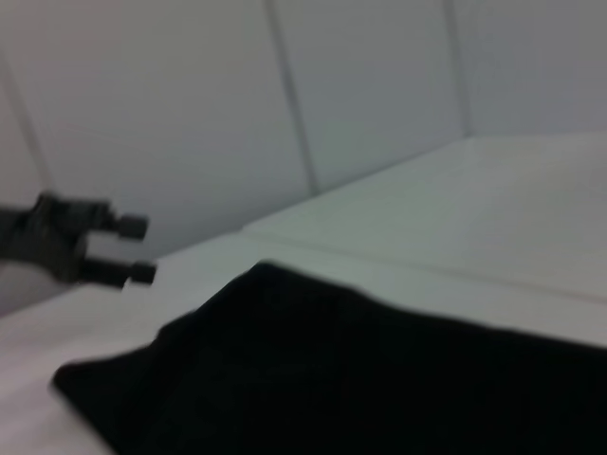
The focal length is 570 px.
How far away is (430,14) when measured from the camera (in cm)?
107.7

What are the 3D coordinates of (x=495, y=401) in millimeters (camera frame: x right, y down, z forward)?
(112, 104, 348)

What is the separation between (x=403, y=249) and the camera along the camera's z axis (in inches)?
25.10

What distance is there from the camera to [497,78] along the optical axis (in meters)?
1.08

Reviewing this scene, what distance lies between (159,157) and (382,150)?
419mm

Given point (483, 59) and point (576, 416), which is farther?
point (483, 59)

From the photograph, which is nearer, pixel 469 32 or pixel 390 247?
pixel 390 247

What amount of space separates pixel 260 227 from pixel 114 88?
0.942ft

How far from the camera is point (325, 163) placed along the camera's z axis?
1018mm

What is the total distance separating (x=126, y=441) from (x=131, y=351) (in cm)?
14.4

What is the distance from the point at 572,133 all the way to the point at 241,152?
577 mm

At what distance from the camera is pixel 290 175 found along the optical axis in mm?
987

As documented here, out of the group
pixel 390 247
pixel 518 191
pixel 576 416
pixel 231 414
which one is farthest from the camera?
pixel 518 191

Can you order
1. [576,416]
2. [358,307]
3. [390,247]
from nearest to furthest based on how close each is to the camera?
[576,416], [358,307], [390,247]

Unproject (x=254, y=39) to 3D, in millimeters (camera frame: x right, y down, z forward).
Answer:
(-86, -300, 912)

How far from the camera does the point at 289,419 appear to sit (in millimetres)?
372

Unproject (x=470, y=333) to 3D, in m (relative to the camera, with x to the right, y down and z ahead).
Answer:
(0.121, 0.078, 0.431)

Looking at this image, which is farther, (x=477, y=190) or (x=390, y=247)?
(x=477, y=190)

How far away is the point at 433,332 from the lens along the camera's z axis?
441mm

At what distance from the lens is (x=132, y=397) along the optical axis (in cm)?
43.5

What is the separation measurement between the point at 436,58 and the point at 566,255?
26.36 inches

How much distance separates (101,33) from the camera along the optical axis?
2.629 feet

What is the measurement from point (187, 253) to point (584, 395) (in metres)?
0.58
